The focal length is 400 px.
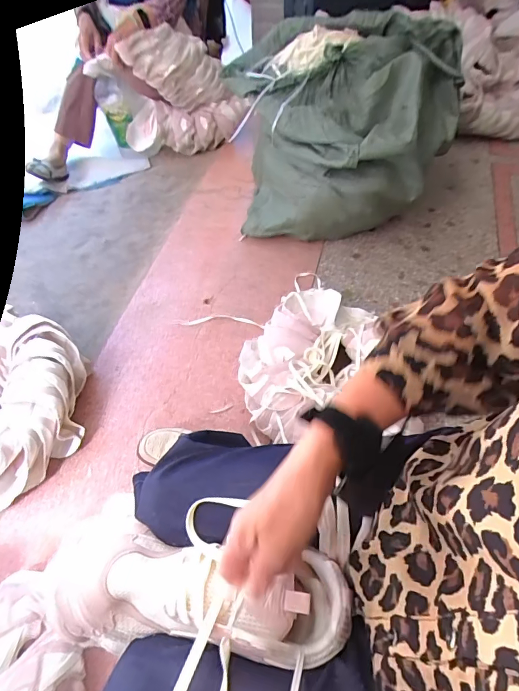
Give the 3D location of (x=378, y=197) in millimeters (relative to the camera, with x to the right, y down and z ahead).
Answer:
(331, -412, 1114)

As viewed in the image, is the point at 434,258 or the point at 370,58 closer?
the point at 370,58

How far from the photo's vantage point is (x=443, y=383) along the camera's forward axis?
0.969 feet

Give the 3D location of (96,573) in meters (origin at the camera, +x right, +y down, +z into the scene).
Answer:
(-0.152, 0.213, 0.372)

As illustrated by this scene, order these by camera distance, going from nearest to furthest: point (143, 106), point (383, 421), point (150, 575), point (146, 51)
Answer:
1. point (383, 421)
2. point (150, 575)
3. point (146, 51)
4. point (143, 106)

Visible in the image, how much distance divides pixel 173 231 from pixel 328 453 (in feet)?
4.05

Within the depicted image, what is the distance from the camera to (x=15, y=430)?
83.0 cm

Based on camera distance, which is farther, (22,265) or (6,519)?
(22,265)

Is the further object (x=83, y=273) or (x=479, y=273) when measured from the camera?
(x=83, y=273)

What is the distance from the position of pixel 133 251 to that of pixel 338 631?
1234 mm

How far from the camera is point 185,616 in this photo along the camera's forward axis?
34.3 centimetres

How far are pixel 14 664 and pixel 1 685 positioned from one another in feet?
0.09

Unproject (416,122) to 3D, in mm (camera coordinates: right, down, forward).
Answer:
(385, -548, 982)

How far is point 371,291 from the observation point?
3.881 feet

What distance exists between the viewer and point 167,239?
1.36 metres

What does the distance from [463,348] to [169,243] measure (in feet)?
3.96

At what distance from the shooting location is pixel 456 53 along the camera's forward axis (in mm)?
1180

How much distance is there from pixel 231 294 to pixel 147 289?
10.55 inches

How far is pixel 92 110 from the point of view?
4.943 ft

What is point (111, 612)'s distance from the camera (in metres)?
0.37

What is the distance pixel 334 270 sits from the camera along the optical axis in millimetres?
1229

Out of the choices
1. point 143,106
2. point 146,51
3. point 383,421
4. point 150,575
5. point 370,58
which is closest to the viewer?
point 383,421

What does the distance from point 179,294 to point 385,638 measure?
1.03m
